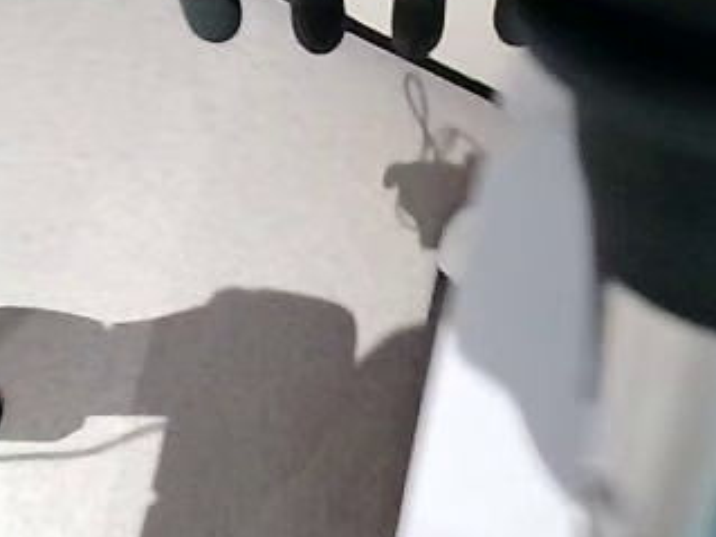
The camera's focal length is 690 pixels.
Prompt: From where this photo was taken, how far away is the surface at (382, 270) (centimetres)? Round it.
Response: Estimated at 72 centimetres.

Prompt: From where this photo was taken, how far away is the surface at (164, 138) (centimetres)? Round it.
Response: Estimated at 66 centimetres.

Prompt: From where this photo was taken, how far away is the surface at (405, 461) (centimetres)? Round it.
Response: Estimated at 70 centimetres.

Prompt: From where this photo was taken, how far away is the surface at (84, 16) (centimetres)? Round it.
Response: Estimated at 65 centimetres.

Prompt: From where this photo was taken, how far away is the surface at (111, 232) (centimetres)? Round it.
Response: Estimated at 62 centimetres.

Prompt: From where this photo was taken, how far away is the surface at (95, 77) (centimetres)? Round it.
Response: Estimated at 64 centimetres.

